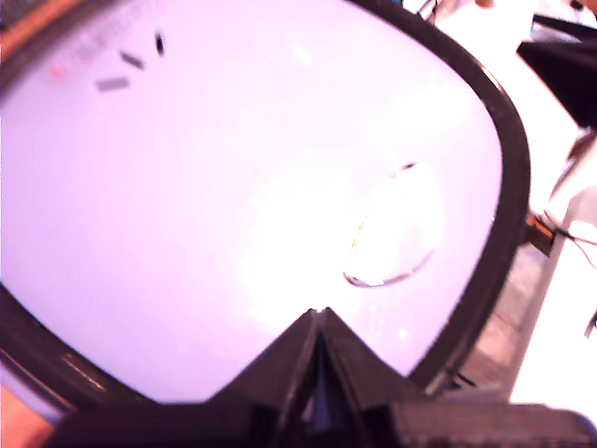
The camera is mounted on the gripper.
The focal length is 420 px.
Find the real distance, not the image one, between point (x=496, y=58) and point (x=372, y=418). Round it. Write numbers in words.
One hundred centimetres
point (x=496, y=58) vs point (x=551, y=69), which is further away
Point (x=496, y=58)
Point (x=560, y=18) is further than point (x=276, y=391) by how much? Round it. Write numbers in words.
One hundred fifty centimetres
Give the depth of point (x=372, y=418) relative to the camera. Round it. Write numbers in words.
Seven centimetres
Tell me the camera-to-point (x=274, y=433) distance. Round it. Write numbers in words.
Seven centimetres
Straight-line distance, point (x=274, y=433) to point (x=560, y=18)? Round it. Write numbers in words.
One hundred ninety-seven centimetres
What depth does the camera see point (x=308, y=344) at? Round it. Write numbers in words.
Eleven centimetres
